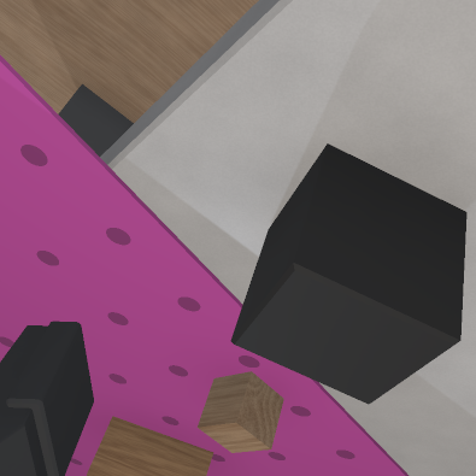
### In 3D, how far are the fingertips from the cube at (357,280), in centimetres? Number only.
4.9

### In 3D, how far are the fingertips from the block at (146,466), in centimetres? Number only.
30.2

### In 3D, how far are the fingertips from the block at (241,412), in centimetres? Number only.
18.8

